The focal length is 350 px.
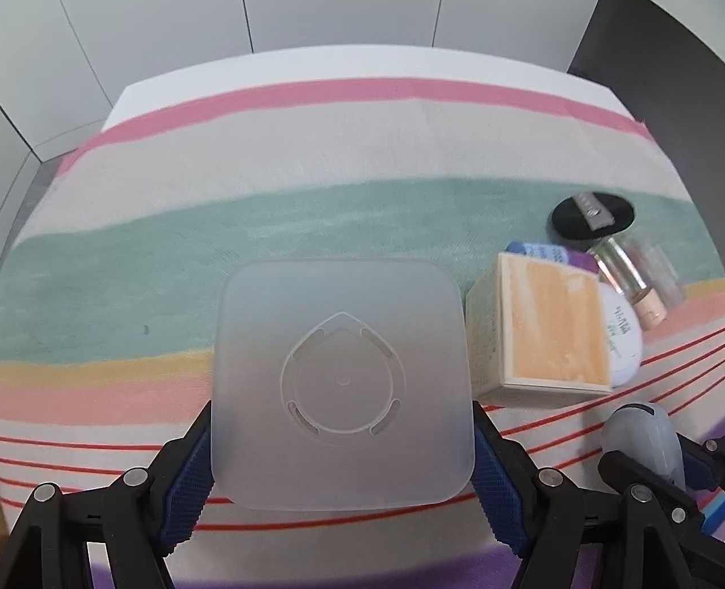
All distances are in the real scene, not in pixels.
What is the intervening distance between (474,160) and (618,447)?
18.2cm

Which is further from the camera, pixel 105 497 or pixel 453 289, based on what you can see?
pixel 453 289

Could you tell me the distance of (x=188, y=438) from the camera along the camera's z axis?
8.5 centimetres

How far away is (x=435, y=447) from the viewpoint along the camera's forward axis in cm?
9.6

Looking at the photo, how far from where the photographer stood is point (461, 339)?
10.9 centimetres

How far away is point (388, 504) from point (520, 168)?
21.2 centimetres

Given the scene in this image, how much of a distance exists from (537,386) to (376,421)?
0.057 meters

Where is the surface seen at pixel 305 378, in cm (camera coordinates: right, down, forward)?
(-1.7, 2.5, 10.1)

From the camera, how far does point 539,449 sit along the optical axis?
137mm

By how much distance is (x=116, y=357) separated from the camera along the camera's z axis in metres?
0.141

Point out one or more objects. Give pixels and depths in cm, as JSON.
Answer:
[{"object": "frosted square plastic box", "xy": [343, 380], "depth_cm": 10.1}, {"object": "striped cloth", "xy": [343, 160], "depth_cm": 19.8}]

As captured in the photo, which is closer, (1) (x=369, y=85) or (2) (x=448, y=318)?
(2) (x=448, y=318)

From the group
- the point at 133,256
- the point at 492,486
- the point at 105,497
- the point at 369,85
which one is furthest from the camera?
the point at 369,85

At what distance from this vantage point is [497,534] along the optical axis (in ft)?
0.232

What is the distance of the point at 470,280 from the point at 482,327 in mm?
43

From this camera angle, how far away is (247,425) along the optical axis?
94 millimetres

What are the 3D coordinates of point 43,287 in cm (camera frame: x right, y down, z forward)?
(-19.0, -0.8, 14.4)

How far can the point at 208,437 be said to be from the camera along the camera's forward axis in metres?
0.090
